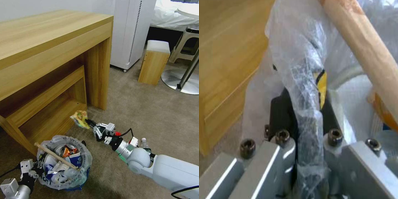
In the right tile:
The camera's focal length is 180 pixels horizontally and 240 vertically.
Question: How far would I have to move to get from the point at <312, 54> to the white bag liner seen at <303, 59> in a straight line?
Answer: Approx. 0.007 metres

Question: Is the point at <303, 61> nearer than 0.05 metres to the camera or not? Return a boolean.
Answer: False

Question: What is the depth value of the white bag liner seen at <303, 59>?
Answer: Approx. 0.120 metres

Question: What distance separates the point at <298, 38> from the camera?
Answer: Approx. 0.125 metres

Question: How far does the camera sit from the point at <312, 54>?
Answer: Approx. 0.121 metres

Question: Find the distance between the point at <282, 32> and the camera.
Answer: Approx. 0.130 metres

